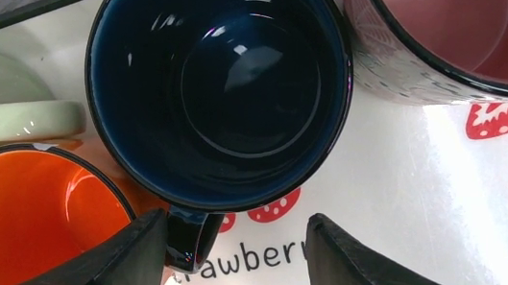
Reading across the image the way English is read, which one comes later, the orange mug at [39, 200] or the navy mug at [221, 53]?
1: the navy mug 2: the orange mug
1
Split the photo with one vertical cut so the orange mug at [39, 200] and the navy mug at [221, 53] land in different parts: is the navy mug at [221, 53] in the right or left part?
1: left 2: right
2
Zoomed in at the bottom of this image and scrolling up, which of the navy mug at [221, 53] or the orange mug at [39, 200] comes into view first?
1: the orange mug 2: the navy mug
1
